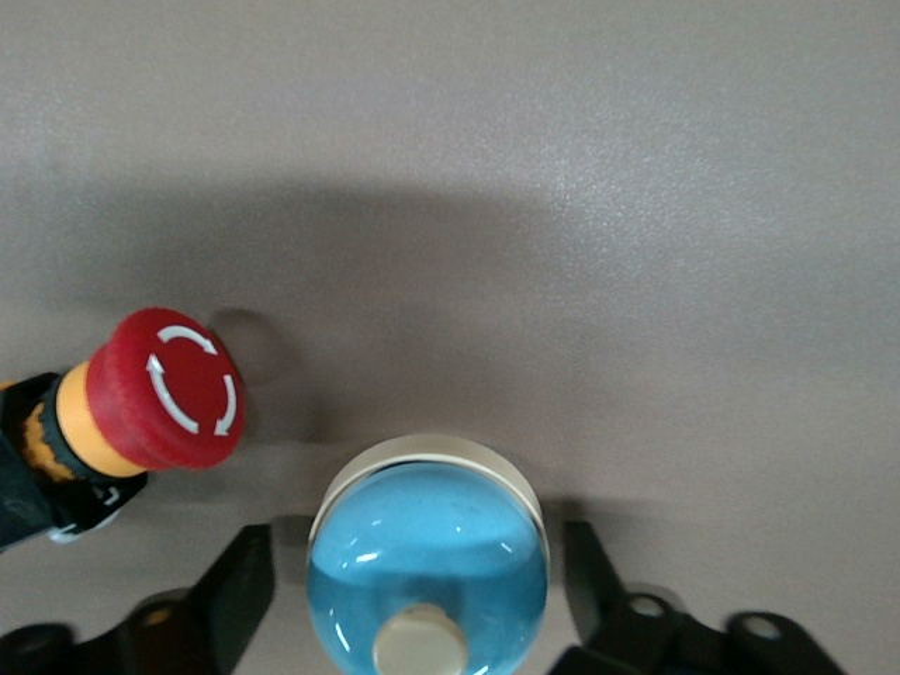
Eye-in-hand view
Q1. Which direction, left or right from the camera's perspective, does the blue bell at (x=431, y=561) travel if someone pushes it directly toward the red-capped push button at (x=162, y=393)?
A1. left

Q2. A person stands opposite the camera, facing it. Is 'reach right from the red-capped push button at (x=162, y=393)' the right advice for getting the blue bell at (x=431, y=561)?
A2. no

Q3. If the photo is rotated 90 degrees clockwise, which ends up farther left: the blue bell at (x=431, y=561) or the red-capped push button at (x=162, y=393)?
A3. the blue bell

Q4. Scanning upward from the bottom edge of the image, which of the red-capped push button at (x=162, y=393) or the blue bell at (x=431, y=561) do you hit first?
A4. the blue bell

